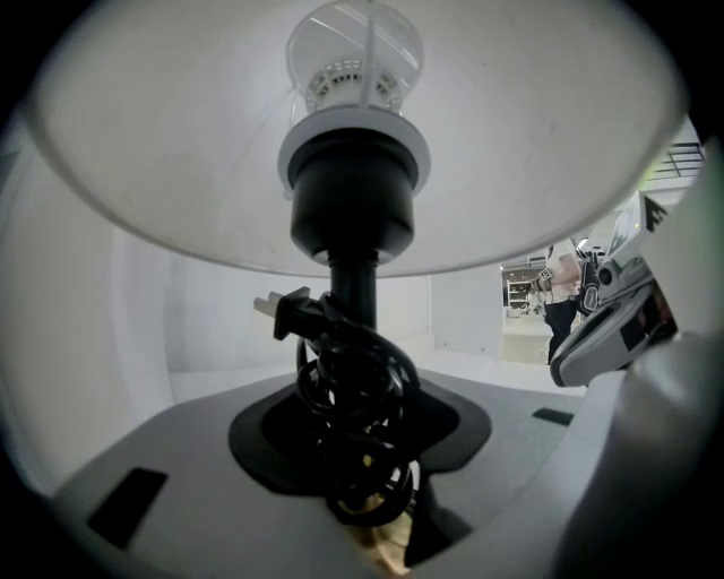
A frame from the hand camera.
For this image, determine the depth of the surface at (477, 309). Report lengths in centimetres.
About 46.7 centimetres.
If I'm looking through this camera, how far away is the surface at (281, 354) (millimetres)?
About 271 millimetres.
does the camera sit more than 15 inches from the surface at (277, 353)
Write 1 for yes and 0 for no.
0
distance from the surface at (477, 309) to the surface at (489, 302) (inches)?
About 1.6 inches.
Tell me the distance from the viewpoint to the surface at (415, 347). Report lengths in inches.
About 19.3 inches.
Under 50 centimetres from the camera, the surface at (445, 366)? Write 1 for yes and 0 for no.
1
